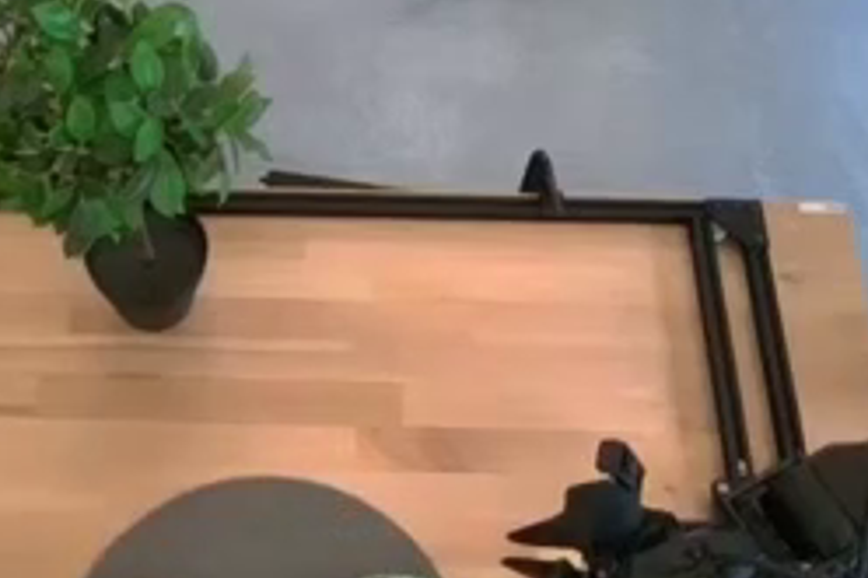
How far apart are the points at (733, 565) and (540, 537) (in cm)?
21.7
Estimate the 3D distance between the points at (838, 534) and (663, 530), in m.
0.121
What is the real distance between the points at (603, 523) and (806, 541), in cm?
13.3
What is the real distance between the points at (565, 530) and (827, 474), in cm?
17.9
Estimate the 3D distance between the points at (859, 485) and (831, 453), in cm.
2.7
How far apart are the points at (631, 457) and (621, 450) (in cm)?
1.0
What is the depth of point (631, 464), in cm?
88.5
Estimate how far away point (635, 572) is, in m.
0.818
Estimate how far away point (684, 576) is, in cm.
73.1
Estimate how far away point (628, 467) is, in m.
0.880
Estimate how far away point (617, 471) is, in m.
0.877
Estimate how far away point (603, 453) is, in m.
0.890
